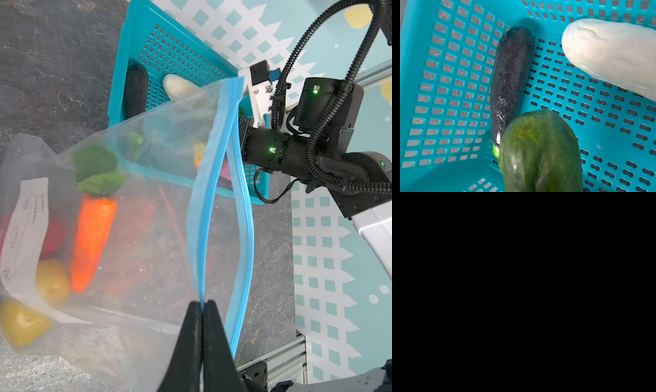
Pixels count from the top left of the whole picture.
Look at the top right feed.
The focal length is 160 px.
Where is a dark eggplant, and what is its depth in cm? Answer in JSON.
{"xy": [512, 71], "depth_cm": 17.1}
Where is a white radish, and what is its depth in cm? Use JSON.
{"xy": [643, 61], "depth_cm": 11.3}
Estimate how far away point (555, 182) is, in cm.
6.3
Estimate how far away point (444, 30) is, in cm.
15.0
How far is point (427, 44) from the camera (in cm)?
14.1
